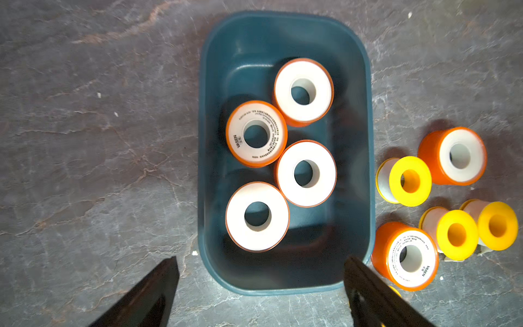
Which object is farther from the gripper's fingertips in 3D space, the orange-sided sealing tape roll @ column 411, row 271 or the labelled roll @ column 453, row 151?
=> The labelled roll
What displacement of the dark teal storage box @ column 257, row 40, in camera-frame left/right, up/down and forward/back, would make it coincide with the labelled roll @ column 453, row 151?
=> Right: 270 mm, then down: 110 mm, then forward: 54 mm
